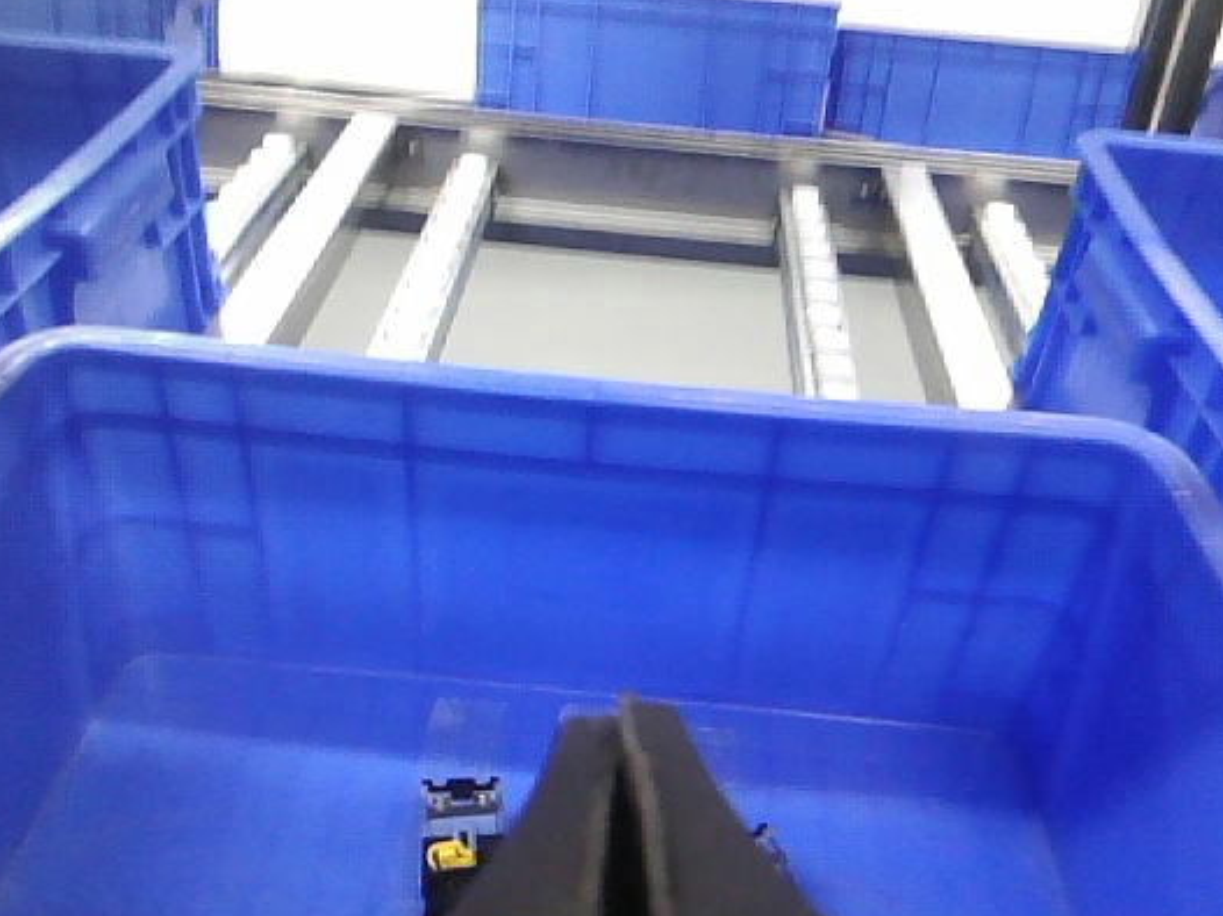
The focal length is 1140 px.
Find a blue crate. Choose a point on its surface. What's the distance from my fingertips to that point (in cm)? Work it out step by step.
Where the fingertips would meet: at (626, 799), depth ≈ 11.7 cm
Blue crate: at (596, 52), depth ≈ 141.3 cm
Forward = object depth - fingertip depth = 141.3 - 11.7 = 129.6 cm
Right of the fingertips ≈ -0.3 cm
Down from the fingertips ≈ -56.4 cm
Distance = √(forward² + right² + down²) = √(129.6² + (-0.3)² + (-56.4)²) = 141.3 cm
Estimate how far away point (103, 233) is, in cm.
56.8
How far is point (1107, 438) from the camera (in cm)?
42.2
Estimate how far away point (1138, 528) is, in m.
0.419
